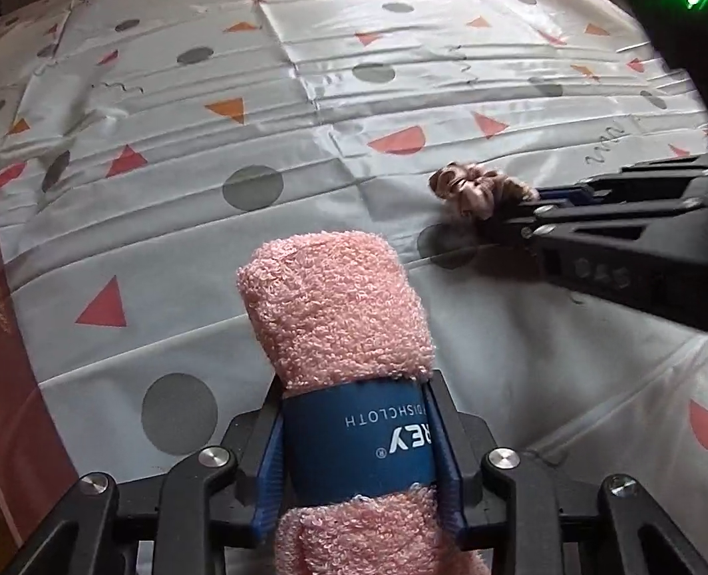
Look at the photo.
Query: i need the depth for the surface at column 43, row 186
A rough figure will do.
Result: roughly 20 centimeters
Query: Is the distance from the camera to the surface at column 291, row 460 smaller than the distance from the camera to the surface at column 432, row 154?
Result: yes
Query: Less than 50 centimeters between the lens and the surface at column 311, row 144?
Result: yes
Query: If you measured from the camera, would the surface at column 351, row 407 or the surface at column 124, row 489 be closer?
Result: the surface at column 124, row 489
